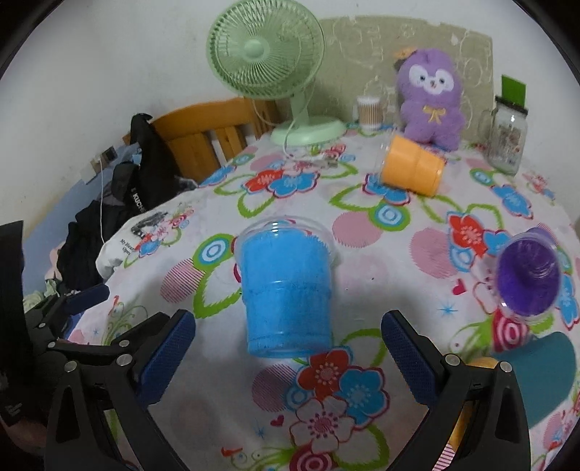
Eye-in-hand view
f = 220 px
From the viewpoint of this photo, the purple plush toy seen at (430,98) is 10.9 in away.
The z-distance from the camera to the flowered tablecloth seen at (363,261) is 7.8 in.
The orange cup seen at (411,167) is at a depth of 8.5 in.
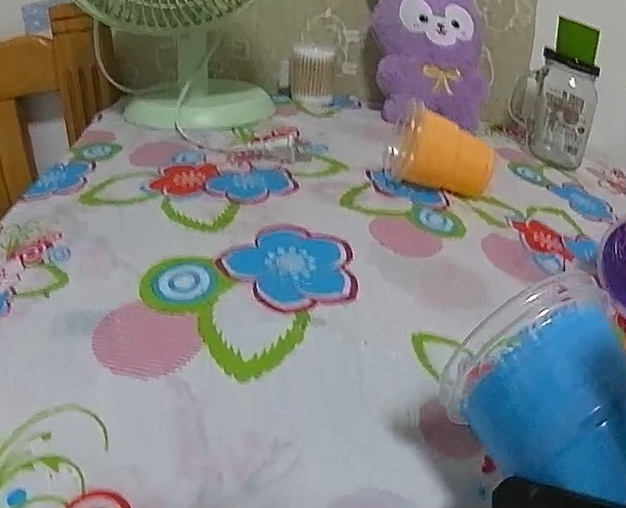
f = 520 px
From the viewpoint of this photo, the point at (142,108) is 22.0 in away.
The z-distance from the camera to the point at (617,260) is 14.7 in.
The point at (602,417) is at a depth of 5.6 in.
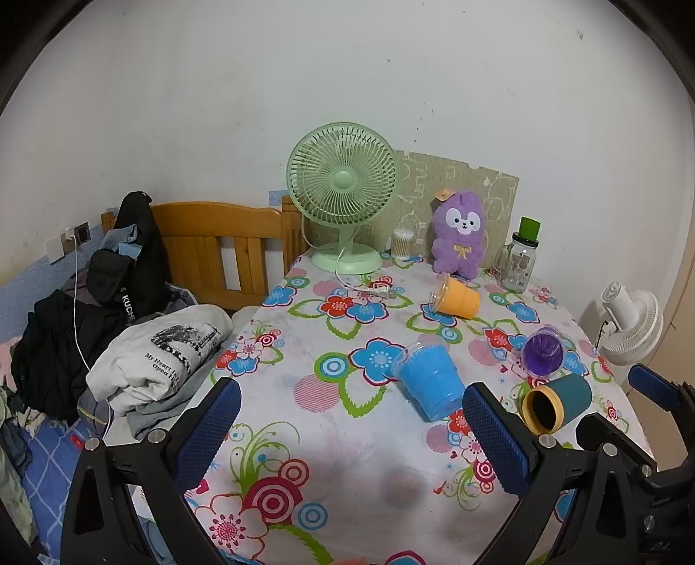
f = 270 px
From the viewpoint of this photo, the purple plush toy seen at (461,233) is 23.2 in away.
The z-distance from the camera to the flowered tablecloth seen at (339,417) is 11.2 in.
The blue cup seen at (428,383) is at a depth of 10.7 in.
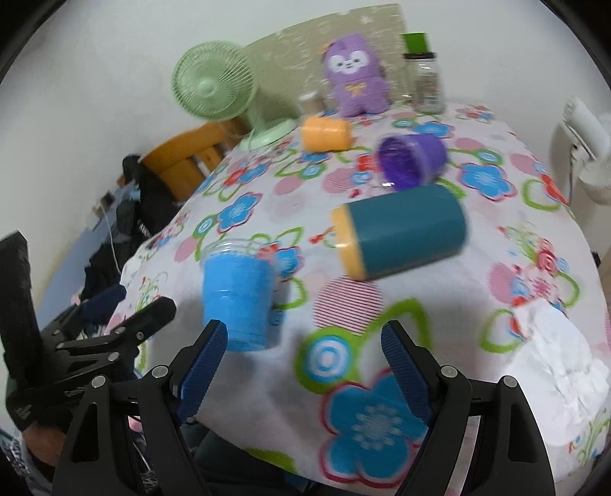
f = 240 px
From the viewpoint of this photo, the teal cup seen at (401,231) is 6.3 in away.
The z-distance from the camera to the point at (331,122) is 13.4 in.
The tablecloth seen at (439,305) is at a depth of 6.4 in.
